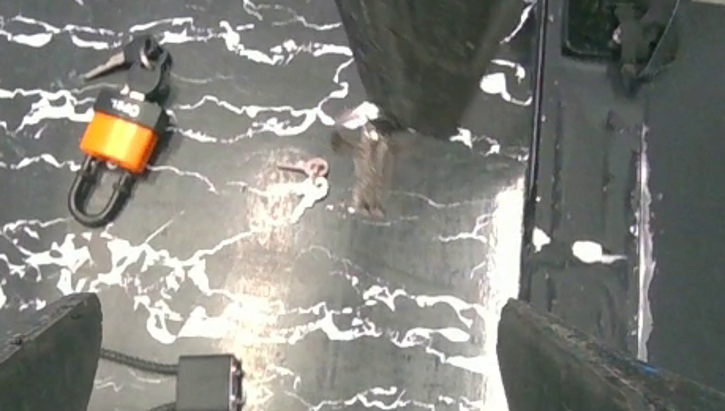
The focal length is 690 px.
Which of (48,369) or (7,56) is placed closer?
(48,369)

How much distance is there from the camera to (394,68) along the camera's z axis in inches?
4.37

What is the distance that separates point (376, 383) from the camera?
15.24 inches

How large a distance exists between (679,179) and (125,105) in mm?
344

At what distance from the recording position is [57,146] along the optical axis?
43.4cm

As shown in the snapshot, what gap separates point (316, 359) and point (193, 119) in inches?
6.87

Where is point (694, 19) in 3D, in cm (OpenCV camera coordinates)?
(21.4, -12.0, 46.4)

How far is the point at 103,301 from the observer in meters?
0.401

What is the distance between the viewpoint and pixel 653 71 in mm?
447

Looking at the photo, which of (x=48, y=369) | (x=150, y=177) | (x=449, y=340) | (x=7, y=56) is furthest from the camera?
(x=7, y=56)

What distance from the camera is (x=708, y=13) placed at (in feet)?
1.530

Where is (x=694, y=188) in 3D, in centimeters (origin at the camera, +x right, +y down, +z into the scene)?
(19.8, -1.0, 42.7)

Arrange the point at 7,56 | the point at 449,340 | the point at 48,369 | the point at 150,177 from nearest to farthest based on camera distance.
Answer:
the point at 48,369 → the point at 449,340 → the point at 150,177 → the point at 7,56

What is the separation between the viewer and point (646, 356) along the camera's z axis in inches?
15.40

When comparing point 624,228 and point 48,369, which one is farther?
point 624,228

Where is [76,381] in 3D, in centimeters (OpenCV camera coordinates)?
(-5.5, 3.4, 12.7)

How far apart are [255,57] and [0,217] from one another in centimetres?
19.4

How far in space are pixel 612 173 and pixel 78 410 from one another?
372 millimetres

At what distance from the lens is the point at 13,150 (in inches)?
17.04

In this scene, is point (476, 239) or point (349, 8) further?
point (476, 239)

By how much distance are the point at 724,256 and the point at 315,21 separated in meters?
0.292

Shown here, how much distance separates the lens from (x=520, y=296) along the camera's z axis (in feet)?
1.325

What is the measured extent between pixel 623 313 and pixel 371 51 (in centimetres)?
33.6
